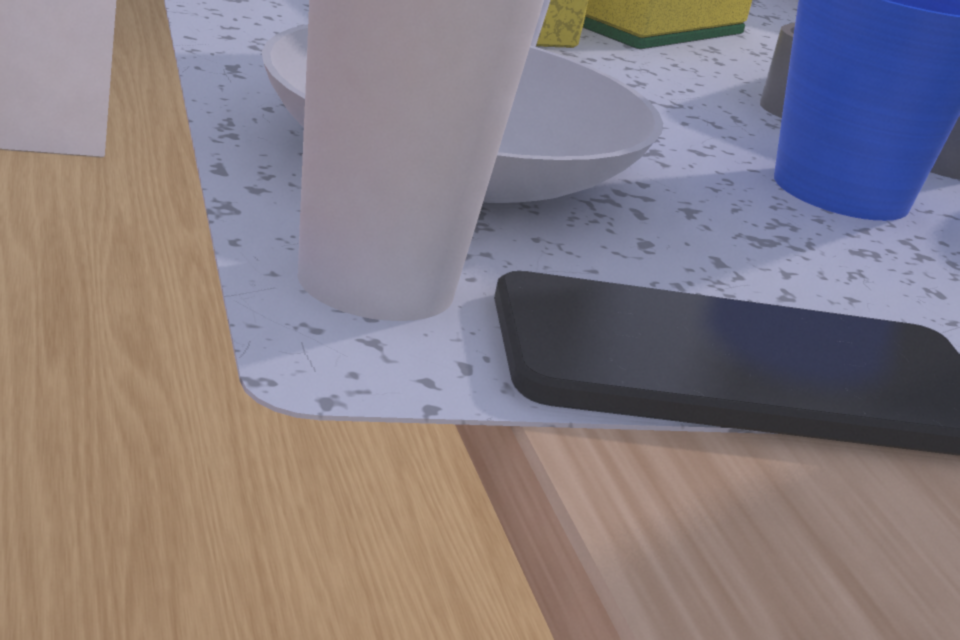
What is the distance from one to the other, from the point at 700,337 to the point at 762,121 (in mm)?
270

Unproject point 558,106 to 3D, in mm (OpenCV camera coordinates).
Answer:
(31, -84, 558)

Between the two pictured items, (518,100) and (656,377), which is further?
(518,100)

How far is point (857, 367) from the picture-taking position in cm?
41.1

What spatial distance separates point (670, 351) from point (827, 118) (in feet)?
0.61

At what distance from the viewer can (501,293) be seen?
0.41m

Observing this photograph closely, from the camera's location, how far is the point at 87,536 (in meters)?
1.58

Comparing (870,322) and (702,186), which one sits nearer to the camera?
(870,322)

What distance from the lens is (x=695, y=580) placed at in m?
0.32

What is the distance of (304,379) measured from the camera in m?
0.36

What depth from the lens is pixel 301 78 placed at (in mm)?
523

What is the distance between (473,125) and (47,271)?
1.87 m

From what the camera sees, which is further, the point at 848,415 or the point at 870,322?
the point at 870,322

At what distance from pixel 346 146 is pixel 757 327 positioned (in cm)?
13.6

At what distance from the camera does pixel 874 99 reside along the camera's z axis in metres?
0.53

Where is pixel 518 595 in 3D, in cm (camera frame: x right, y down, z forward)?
(4.4, 31.6, 163.2)

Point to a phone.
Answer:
(729,362)

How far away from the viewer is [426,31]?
1.168ft
